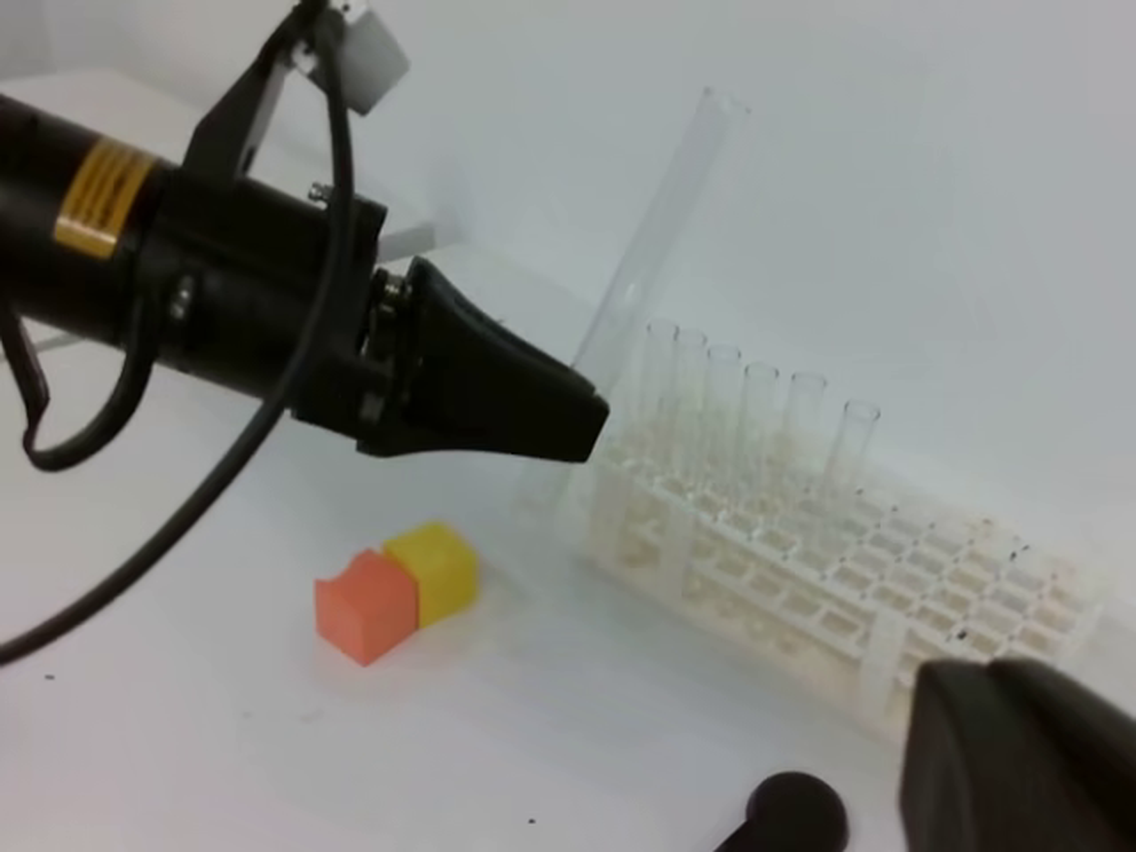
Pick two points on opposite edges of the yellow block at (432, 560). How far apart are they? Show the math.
Actual size ≈ 5.0 cm
Edges: (417, 527), (457, 612)
Size in pixels = √((457 - 417)² + (612 - 527)²) = 94 px
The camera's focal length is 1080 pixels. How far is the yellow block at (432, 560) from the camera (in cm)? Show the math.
Depth = focal length × actual size / size in pixels = 1080 × 5.0 / 94 = 57.4 cm
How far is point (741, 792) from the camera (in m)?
0.49
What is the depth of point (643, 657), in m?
0.56
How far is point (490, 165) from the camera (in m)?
0.94
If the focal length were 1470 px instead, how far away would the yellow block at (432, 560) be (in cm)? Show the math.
Depth = focal length × actual size / size in pixels = 1470 × 5.0 / 94 = 78.2 cm
